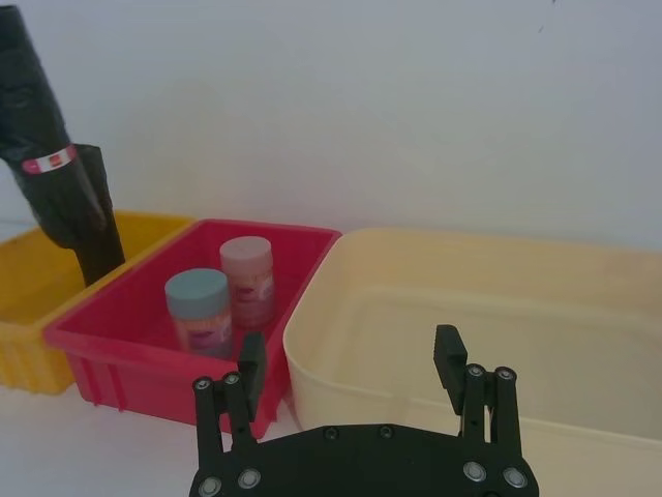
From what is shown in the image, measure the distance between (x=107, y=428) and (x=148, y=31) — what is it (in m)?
0.45

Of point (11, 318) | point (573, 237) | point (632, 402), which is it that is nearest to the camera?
point (632, 402)

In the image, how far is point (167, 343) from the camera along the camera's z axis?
1.287 feet

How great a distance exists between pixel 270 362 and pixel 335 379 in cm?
9.9

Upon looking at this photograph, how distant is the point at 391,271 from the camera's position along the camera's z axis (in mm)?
473

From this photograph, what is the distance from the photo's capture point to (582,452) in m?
0.21

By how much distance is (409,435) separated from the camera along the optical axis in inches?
4.36

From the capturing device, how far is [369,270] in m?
0.47

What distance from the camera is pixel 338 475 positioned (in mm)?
100

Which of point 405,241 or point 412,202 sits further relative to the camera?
point 412,202

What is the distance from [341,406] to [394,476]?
0.15 m

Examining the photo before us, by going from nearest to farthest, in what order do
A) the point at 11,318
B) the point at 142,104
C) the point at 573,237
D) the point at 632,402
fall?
the point at 632,402 → the point at 11,318 → the point at 573,237 → the point at 142,104

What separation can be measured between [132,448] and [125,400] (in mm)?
39

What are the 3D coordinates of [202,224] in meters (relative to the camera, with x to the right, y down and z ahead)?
(-0.155, -0.028, 0.491)

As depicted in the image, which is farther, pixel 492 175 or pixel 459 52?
pixel 492 175

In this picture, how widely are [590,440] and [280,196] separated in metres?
0.43

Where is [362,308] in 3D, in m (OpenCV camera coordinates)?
(0.034, 0.067, 0.452)

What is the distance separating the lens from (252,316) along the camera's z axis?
0.41 m

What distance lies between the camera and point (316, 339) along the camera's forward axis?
1.220 feet

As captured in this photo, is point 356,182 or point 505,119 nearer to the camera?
point 505,119

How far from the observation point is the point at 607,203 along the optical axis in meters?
0.47

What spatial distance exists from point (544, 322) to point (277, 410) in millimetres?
292

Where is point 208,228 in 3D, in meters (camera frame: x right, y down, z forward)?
(-0.149, -0.024, 0.496)
